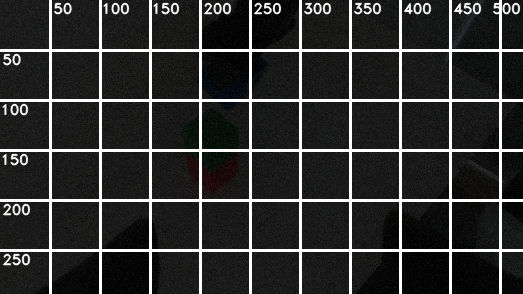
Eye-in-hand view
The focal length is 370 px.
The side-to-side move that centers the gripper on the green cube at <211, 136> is 65 mm left.
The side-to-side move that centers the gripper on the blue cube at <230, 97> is 35 mm left.
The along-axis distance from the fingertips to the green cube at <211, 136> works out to 327 mm.
